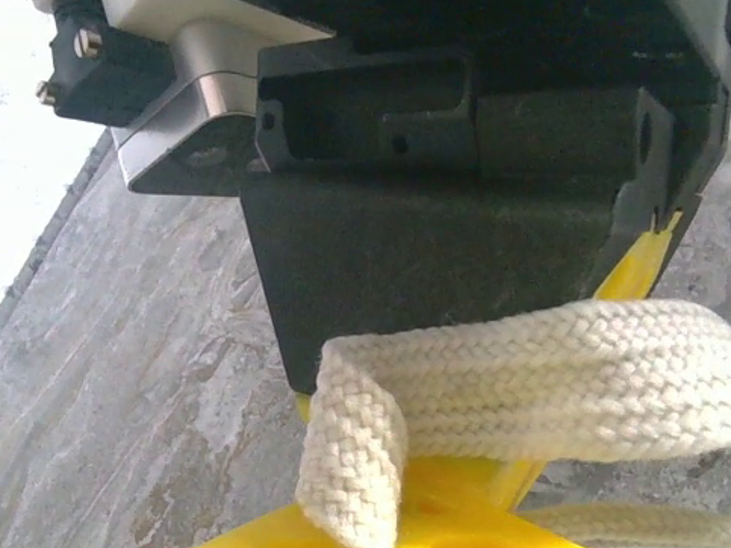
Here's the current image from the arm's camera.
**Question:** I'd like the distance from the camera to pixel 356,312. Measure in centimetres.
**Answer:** 8.5cm.

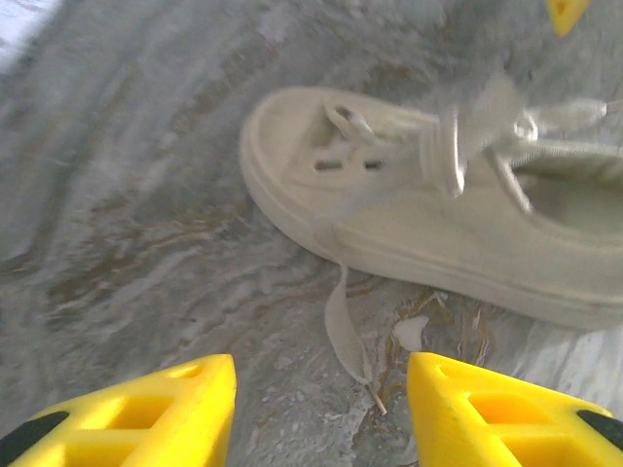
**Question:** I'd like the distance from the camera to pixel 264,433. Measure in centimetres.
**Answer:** 20.9cm.

